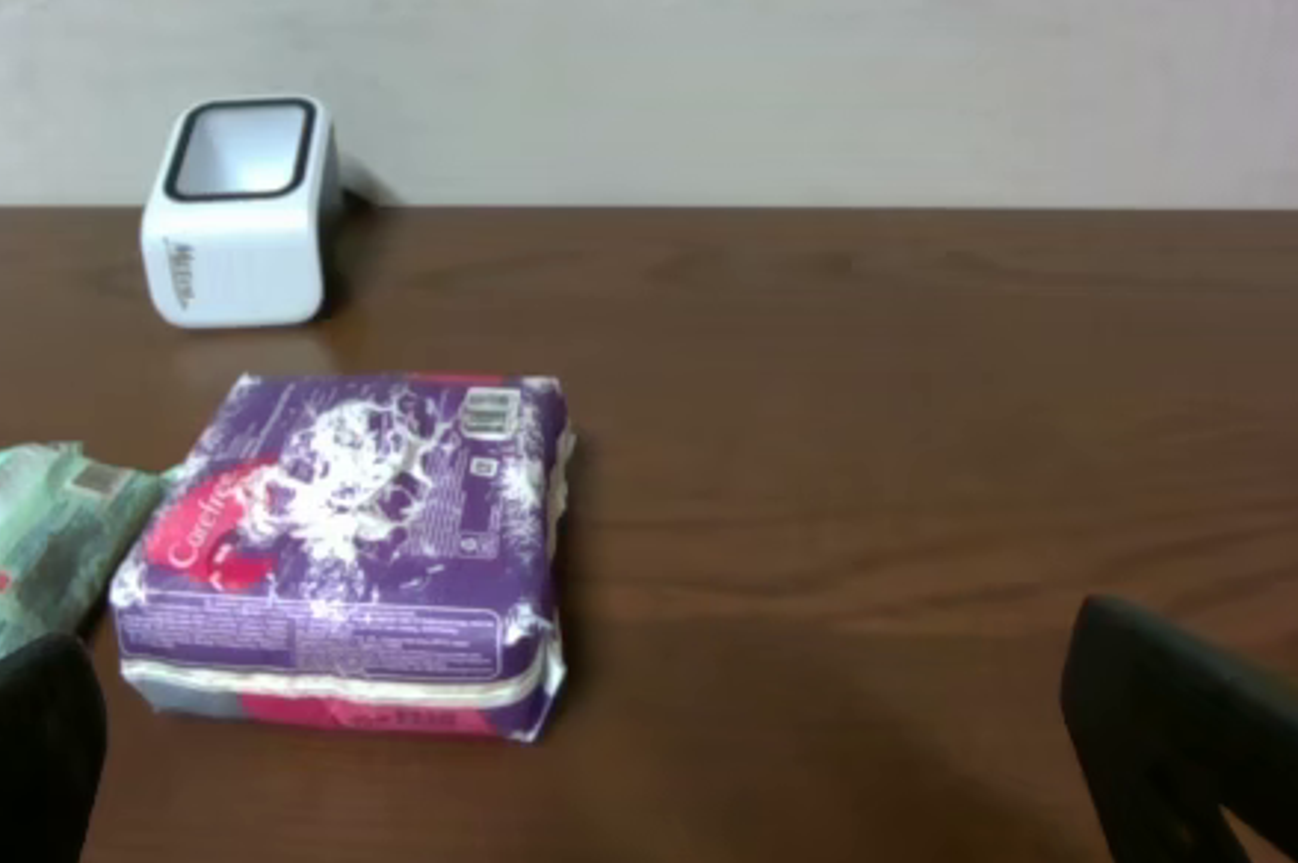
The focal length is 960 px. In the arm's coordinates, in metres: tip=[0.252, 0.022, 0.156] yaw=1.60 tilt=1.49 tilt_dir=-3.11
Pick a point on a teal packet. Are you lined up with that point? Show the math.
Teal packet: pixel (7, 583)
Spot straight below the gripper: below the picture
Error right in the picture: about -0.175 m
Error up in the picture: about 0.153 m
Picture right, in the arm's axes = (cos(yaw), sin(yaw)) = (cos(1.60), sin(1.60)) = (-0.029, 1.000)
Picture up, in the arm's axes = (-sin(yaw), cos(yaw)) = (-1.000, -0.029)
Move = error right * picture right + error up * picture up = -0.175 * (-0.029, 1.000) + 0.153 * (-1.000, -0.029) = (-0.148, -0.179) m
New position = tip + move = (0.252, 0.022) + (-0.148, -0.179) = (0.104, -0.157) m
Length of the move = sqrt((-0.148)^2 + (-0.179)^2) = 0.232 m
Lined up (within 0.02 m)? 0.232 >= 0.02, so no
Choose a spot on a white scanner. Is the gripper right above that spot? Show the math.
White scanner: pixel (243, 199)
Spot straight below the gripper: below the picture
Error right in the picture: about -0.160 m
Error up in the picture: about 0.375 m
Picture right, in the arm's axes = (cos(yaw), sin(yaw)) = (cos(1.60), sin(1.60)) = (-0.029, 1.000)
Picture up, in the arm's axes = (-sin(yaw), cos(yaw)) = (-1.000, -0.029)
Move = error right * picture right + error up * picture up = -0.160 * (-0.029, 1.000) + 0.375 * (-1.000, -0.029) = (-0.370, -0.171) m
New position = tip + move = (0.252, 0.022) + (-0.370, -0.171) = (-0.118, -0.149) m
Length of the move = sqrt((-0.370)^2 + (-0.171)^2) = 0.408 m
Lined up (within 0.02 m)? 0.408 >= 0.02, so no
